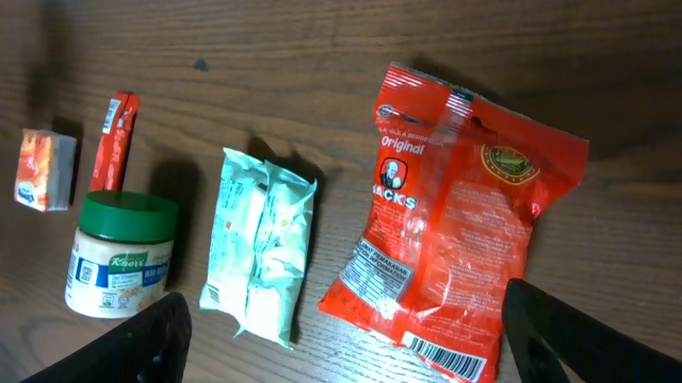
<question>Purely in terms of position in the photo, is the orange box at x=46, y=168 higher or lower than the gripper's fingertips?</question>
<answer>higher</answer>
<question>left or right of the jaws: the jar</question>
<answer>left</answer>
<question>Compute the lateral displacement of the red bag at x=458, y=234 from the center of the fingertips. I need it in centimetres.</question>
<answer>5.9 to the right</answer>
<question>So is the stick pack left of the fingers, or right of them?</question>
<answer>left</answer>
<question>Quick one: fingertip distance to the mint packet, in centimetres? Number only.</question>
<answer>14.7</answer>
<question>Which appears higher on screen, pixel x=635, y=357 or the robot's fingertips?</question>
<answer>the robot's fingertips</answer>
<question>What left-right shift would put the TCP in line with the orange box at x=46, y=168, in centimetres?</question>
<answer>27.8 to the left</answer>
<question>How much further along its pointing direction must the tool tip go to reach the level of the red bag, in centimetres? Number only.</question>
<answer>7.3</answer>
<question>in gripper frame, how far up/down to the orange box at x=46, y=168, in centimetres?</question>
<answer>4.5 down</answer>
